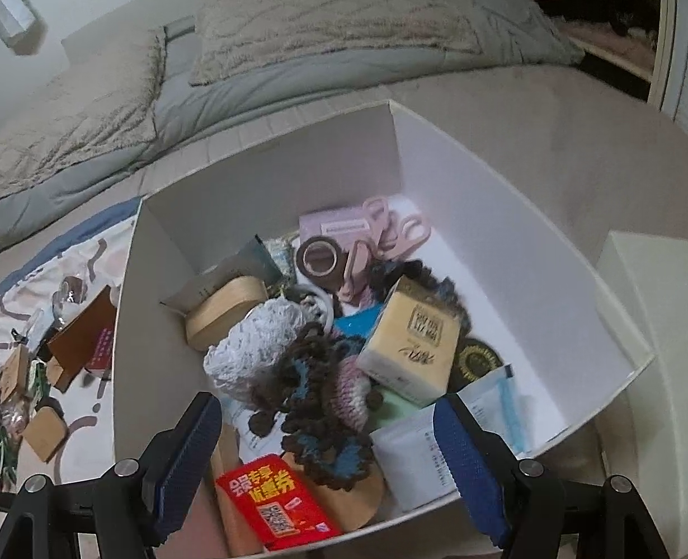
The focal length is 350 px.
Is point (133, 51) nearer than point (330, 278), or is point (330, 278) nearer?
point (330, 278)

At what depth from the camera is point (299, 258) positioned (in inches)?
11.96

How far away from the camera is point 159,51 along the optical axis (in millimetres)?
686

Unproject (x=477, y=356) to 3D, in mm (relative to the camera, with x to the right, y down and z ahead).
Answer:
(93, 51, 222)

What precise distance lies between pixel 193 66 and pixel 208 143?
24.1 cm

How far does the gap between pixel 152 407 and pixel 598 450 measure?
31.8 cm

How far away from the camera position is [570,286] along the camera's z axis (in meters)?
0.165

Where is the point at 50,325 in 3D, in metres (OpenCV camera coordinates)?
(-0.389, 0.052, 0.335)

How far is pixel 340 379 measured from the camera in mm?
191

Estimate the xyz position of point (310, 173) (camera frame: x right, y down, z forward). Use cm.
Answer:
(-3.2, -10.5, 33.1)

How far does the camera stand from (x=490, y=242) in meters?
0.243

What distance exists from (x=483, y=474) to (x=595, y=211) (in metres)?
0.419

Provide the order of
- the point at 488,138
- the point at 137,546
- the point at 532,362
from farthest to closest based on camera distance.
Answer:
the point at 488,138 > the point at 532,362 > the point at 137,546

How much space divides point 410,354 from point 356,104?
576 mm

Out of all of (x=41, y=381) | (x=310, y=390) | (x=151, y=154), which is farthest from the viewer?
(x=151, y=154)

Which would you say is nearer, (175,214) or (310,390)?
(310,390)

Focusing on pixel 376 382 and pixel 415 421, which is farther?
pixel 376 382

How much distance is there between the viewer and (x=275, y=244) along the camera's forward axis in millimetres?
349

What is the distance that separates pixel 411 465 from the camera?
18.1cm

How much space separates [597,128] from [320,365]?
0.648 metres

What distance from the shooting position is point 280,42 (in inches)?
24.49

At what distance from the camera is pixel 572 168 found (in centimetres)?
40.6

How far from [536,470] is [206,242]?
0.347 metres
